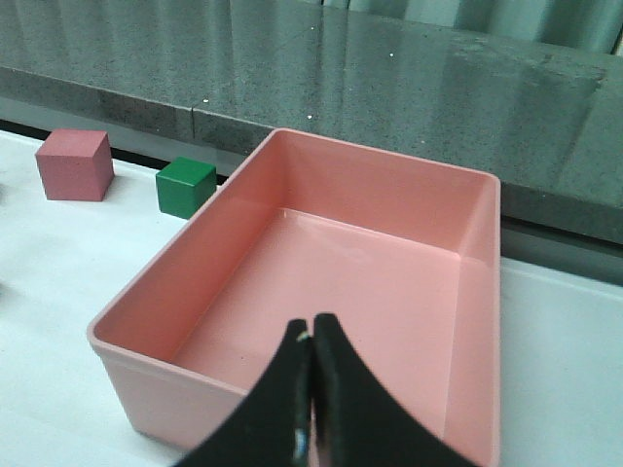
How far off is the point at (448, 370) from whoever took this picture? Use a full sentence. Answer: The point at (448, 370) has a depth from the camera of 0.403 m.
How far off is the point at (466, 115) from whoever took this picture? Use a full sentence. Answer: The point at (466, 115) has a depth from the camera of 0.626 m.
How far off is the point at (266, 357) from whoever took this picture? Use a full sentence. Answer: The point at (266, 357) has a depth from the camera of 0.393 m.
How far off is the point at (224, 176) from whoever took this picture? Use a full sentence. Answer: The point at (224, 176) has a depth from the camera of 0.594 m.
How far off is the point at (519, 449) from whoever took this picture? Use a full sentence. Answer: The point at (519, 449) has a depth from the camera of 0.357 m.
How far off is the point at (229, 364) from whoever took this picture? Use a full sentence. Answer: The point at (229, 364) has a depth from the camera of 0.384 m.
